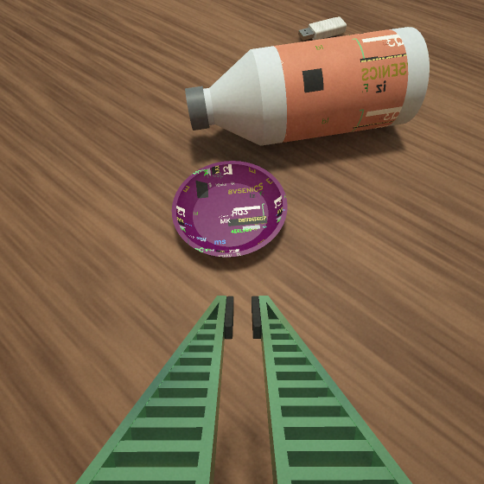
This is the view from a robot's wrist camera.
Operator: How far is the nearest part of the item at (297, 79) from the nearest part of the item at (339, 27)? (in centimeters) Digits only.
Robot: 8.5
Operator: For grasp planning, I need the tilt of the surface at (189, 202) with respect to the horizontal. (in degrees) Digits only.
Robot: 42
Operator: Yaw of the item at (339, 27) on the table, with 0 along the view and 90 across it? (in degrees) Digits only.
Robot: 75
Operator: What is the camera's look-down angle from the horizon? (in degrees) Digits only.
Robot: 61
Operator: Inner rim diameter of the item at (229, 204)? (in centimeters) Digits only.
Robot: 7.5
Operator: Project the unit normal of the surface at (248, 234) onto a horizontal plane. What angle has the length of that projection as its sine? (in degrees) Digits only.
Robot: 0
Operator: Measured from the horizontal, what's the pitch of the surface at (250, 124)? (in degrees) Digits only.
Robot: 85
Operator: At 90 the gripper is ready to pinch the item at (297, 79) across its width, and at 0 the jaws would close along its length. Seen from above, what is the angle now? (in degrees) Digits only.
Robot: 9
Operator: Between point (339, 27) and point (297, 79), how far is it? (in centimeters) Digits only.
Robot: 17.2
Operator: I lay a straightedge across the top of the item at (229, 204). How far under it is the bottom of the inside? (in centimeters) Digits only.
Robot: 1.0
